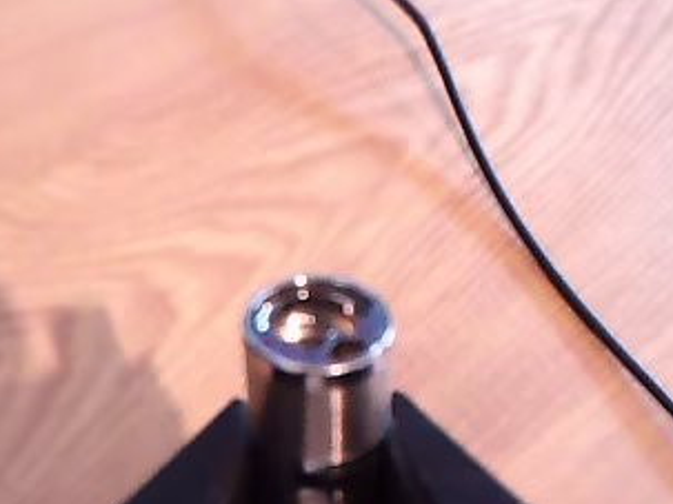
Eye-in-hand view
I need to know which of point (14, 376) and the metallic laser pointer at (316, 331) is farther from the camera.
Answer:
point (14, 376)
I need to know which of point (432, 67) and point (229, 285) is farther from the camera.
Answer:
point (432, 67)
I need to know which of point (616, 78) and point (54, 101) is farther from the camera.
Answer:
point (616, 78)
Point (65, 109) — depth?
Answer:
about 32.2 cm
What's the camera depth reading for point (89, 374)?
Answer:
about 29.0 cm
